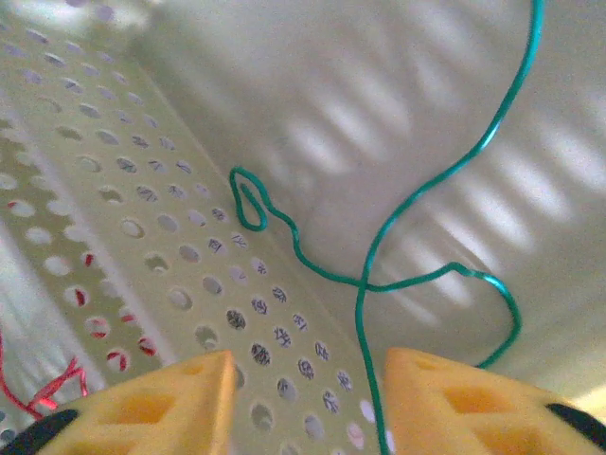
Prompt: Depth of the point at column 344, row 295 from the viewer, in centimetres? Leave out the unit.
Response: 16.7

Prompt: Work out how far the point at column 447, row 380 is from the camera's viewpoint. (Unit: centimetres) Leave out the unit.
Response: 7.2

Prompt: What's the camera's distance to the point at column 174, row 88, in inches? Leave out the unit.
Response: 7.6

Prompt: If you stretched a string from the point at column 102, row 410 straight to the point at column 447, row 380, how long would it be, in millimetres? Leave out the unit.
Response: 64

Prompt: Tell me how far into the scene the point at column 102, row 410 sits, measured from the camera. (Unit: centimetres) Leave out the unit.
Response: 6.5

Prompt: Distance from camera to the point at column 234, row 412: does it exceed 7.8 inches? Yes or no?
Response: No.

